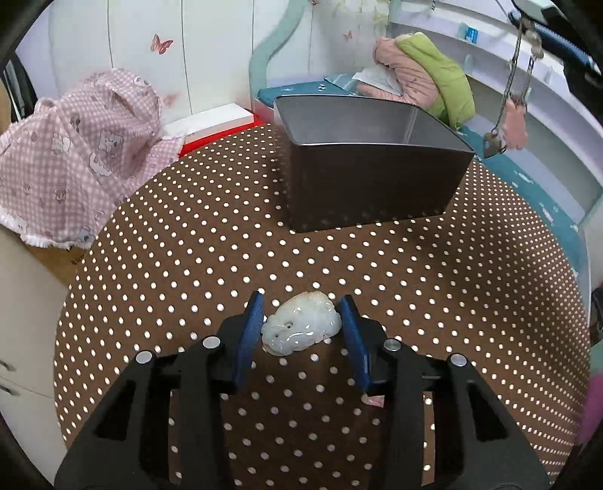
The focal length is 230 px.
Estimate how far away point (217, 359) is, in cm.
6.9
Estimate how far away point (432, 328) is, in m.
0.120
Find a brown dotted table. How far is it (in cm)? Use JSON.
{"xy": [188, 245], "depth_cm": 15.2}
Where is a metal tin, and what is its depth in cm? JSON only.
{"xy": [369, 188], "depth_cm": 14.1}
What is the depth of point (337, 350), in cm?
11.4
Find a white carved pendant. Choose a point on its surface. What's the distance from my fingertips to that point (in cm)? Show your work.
Where the fingertips would meet: pixel (301, 303), depth ≈ 13.1 cm
White carved pendant: pixel (301, 328), depth ≈ 11.3 cm
Ahead = object depth - fingertip depth = 11.3 - 13.1 = -1.8 cm
Right of the fingertips ≈ 0.0 cm
Down from the fingertips ≈ 0.9 cm
Straight-line distance = sqrt(ahead^2 + right^2 + down^2) = sqrt((-1.8)^2 + 0.0^2 + 0.9^2) = 2.0 cm
